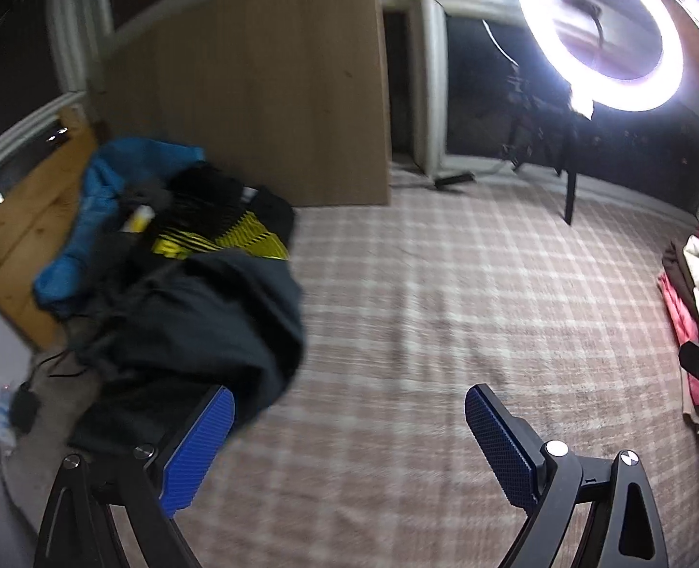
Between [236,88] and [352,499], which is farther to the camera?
[236,88]

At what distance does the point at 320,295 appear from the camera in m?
0.34

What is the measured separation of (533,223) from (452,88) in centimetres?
26.7

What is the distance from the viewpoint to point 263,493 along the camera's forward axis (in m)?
0.20

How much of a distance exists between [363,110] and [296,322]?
29.7 centimetres

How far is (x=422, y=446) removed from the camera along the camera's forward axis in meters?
0.21

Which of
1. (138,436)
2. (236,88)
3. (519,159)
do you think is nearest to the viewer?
(138,436)

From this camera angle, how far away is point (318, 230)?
424 mm

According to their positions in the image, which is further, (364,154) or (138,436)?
(364,154)

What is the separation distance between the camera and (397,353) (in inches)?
10.90

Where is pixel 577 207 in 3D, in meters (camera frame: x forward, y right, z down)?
(0.416, 0.417, -0.146)

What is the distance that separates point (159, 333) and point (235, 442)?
11.8 centimetres

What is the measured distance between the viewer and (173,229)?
1.132 feet

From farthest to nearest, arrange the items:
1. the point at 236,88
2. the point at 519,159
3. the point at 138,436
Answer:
the point at 519,159 → the point at 236,88 → the point at 138,436

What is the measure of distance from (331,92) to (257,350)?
343 mm

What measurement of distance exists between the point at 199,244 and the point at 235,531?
325 mm

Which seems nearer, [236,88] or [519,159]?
[236,88]

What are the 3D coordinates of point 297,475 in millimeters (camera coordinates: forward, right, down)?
(205, -43, 157)

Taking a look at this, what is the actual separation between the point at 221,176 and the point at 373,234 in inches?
10.08

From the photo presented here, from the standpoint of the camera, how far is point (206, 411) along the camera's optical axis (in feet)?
0.28

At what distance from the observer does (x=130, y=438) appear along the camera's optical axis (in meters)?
0.18

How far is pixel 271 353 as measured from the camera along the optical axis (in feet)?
0.84

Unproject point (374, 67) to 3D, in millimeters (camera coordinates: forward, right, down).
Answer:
(317, 32, -287)
